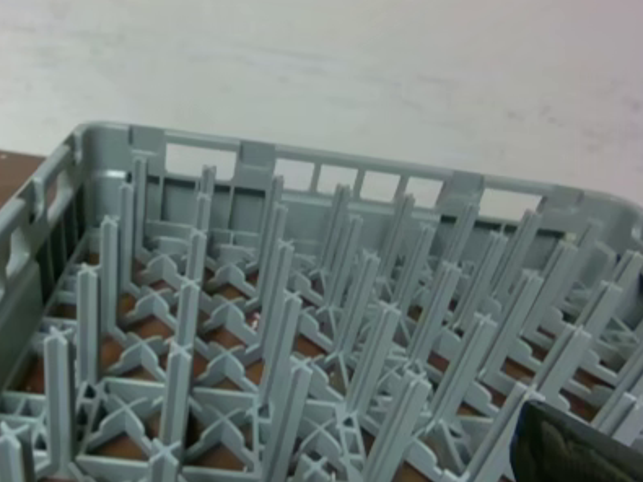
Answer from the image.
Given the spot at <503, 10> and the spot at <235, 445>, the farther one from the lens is the spot at <503, 10>.
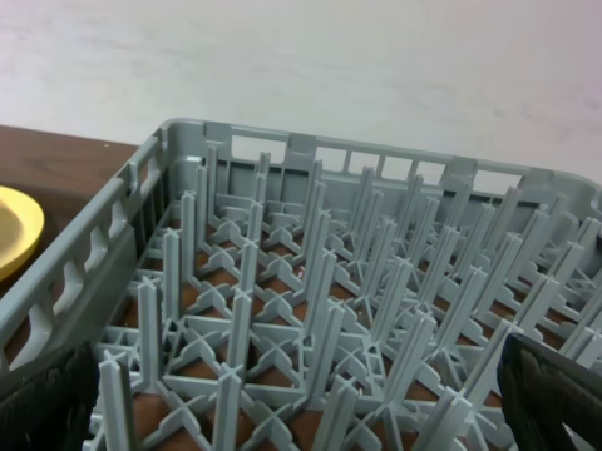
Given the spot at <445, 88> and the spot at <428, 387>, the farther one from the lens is the spot at <445, 88>.
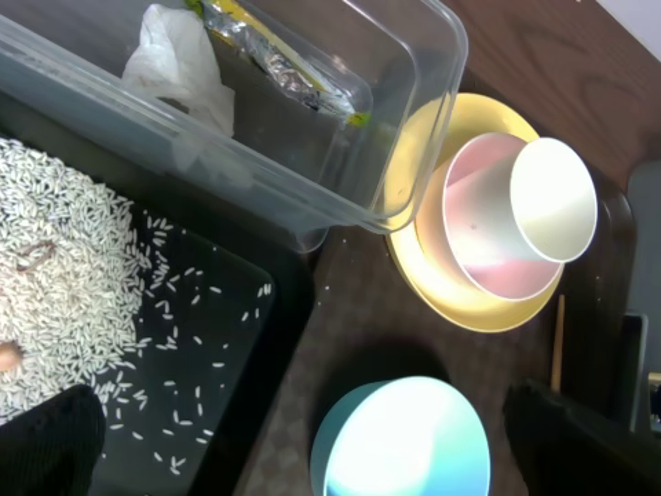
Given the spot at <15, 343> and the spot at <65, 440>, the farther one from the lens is the spot at <15, 343>.
